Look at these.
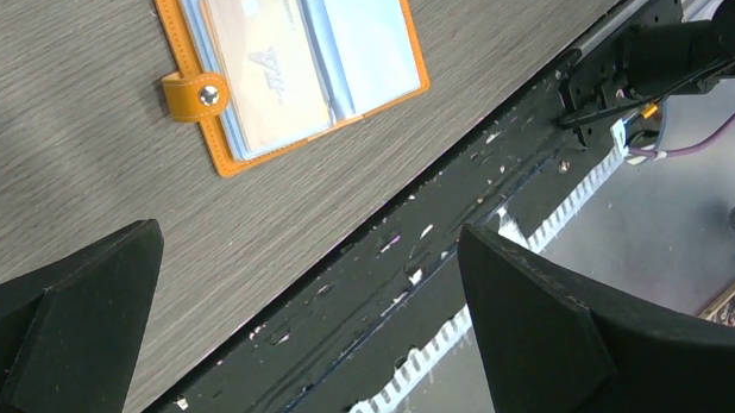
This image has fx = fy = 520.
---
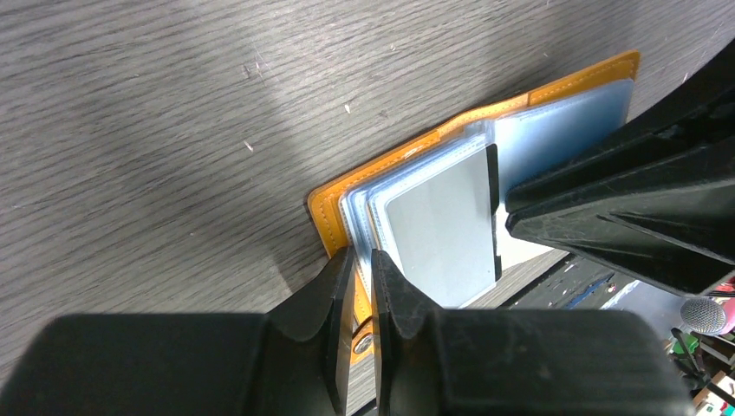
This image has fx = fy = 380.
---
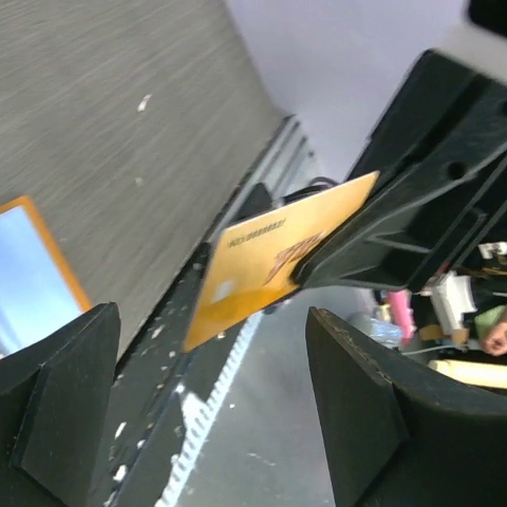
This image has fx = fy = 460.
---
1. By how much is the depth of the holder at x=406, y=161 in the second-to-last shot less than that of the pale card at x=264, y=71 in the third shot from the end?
14.0 cm
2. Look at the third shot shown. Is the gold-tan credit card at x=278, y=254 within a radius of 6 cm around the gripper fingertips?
Yes
